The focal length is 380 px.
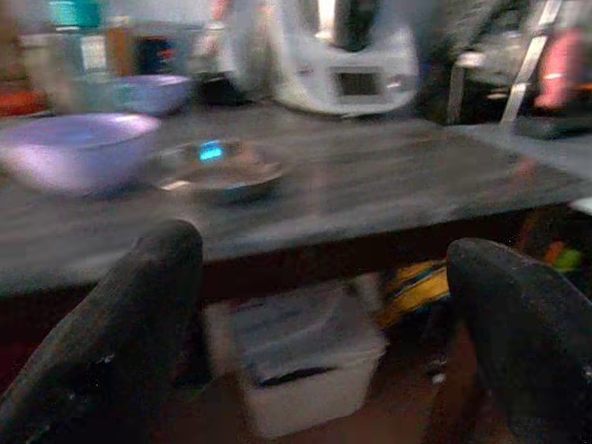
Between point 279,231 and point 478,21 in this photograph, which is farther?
point 478,21

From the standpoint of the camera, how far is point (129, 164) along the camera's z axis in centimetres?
37.1

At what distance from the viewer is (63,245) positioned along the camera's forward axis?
314mm

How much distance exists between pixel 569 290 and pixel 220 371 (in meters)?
1.051

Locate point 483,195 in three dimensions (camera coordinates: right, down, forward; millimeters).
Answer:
(207, -29, 415)

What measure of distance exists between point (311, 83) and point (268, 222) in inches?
16.98

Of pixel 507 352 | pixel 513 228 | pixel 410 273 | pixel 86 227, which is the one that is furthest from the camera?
pixel 410 273

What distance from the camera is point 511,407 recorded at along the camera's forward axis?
71 millimetres

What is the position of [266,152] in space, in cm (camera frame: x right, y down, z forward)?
(-3.5, -8.3, 45.7)

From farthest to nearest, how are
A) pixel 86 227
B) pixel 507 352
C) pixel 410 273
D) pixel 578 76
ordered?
pixel 410 273
pixel 578 76
pixel 86 227
pixel 507 352

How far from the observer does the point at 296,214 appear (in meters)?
0.369

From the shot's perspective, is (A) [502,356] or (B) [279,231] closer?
(A) [502,356]

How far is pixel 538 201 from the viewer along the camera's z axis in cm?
43.0

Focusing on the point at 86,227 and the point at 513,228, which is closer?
the point at 86,227

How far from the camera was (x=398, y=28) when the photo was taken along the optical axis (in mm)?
778

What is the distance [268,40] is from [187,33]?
187 mm

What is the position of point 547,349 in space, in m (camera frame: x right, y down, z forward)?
(0.043, 0.022, 0.064)

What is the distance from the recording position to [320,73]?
2.321 ft

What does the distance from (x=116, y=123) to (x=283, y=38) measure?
0.396 m

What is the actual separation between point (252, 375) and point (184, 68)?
669mm

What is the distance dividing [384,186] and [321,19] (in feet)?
1.514

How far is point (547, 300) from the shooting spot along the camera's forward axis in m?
0.068

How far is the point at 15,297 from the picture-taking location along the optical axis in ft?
0.893
